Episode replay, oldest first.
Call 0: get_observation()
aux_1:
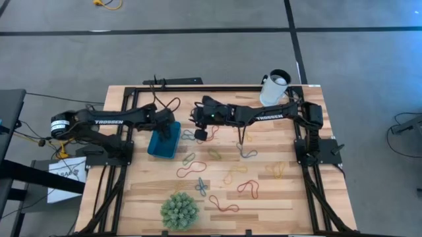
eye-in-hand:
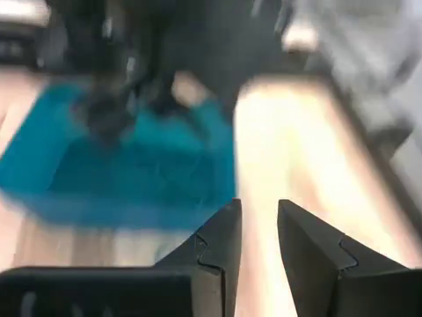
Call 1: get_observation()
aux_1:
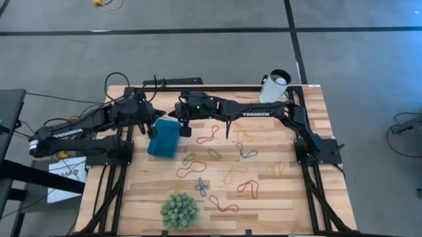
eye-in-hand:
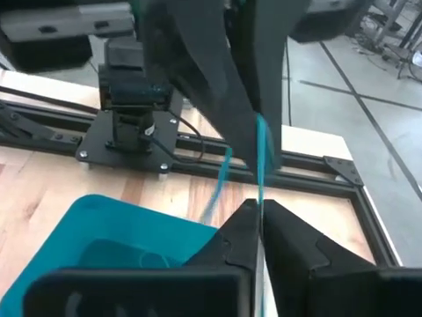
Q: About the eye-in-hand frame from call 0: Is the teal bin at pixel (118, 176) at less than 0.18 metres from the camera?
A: no
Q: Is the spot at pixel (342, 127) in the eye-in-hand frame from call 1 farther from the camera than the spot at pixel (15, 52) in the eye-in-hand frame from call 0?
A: yes
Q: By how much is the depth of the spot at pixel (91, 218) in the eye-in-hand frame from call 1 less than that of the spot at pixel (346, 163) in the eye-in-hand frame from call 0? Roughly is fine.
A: 0.06 metres
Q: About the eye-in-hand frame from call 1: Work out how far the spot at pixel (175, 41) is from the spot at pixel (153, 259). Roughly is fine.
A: 0.27 metres
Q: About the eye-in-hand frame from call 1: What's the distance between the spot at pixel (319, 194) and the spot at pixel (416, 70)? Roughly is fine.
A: 4.19 metres
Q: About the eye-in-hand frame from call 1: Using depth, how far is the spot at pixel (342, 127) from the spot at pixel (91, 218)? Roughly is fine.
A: 2.44 metres
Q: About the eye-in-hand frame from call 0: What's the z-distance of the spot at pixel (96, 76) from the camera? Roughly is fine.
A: 0.39 metres
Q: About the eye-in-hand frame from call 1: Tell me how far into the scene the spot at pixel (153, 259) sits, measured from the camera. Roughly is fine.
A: 0.32 metres
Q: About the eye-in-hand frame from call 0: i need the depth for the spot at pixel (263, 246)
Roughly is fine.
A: 0.28 metres
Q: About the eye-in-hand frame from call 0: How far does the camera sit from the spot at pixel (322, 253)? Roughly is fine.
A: 0.06 metres
